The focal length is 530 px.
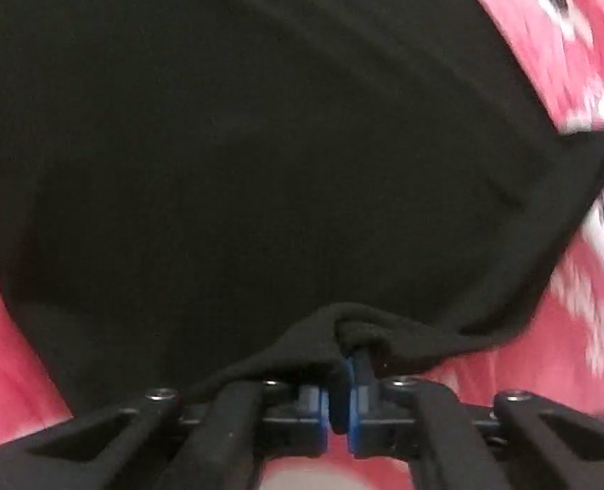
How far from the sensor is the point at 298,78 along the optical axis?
0.901 feet

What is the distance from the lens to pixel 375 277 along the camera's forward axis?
0.262 m

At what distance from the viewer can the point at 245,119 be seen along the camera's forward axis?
246 mm

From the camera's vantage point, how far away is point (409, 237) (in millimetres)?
286

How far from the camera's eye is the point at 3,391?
0.154 meters

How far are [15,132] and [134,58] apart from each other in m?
0.067

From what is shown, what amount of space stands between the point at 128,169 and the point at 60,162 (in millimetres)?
29

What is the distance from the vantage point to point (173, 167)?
21.6cm

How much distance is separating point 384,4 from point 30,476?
36.5 centimetres

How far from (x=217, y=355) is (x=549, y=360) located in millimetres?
270

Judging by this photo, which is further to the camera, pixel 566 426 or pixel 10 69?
pixel 10 69

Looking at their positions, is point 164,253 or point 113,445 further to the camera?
point 164,253

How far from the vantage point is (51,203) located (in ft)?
0.592

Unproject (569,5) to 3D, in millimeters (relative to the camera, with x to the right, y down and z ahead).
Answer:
(434, -394, 724)

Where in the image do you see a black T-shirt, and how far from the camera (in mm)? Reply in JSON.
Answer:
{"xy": [188, 103], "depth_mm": 230}

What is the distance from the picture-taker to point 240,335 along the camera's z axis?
8.28 inches

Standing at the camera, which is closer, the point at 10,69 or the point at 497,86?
the point at 10,69

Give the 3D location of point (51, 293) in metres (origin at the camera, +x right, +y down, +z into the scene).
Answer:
(-0.089, 0.017, 0.173)
